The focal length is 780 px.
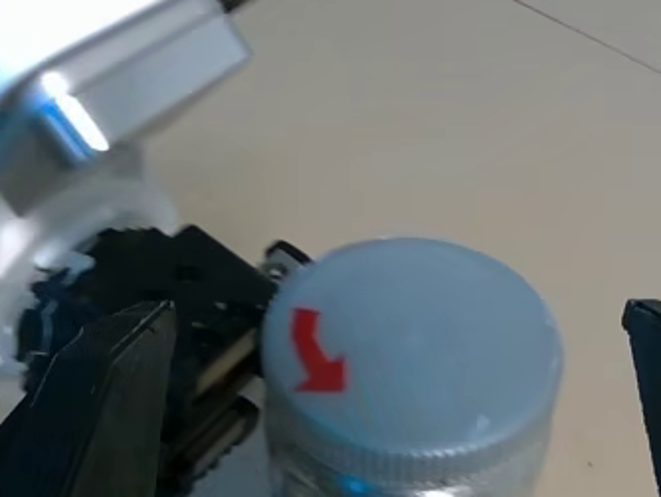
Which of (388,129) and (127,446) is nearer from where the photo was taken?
(127,446)

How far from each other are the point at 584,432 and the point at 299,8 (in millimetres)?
406

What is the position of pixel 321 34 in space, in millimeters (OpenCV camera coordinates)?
(-6, -154, 571)

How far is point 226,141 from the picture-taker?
0.469m

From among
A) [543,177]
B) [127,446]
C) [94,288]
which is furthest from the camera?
[543,177]

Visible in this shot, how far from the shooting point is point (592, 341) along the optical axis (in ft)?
1.157

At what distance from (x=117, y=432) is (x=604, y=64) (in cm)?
51.3

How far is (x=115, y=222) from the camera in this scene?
203mm

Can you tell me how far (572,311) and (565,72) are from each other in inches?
8.92

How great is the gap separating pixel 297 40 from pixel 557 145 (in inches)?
8.14

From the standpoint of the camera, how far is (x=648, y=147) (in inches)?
18.37

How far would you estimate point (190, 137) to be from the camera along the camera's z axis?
0.472 m

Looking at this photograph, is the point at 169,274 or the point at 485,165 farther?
the point at 485,165

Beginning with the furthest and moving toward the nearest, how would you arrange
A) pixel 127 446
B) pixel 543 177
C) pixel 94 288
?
pixel 543 177
pixel 94 288
pixel 127 446

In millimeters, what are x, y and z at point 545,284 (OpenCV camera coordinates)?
(105, 18, 380)

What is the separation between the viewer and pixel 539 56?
548mm

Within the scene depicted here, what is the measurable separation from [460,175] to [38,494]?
38.1 cm

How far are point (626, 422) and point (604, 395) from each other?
1.5 centimetres

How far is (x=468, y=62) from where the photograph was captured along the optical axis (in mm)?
541

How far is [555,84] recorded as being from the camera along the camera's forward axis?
520 mm

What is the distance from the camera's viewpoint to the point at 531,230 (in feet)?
1.343

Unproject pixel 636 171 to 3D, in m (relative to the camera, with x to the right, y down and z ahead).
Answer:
(0.176, -0.044, 0.448)

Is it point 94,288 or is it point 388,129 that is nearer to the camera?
point 94,288
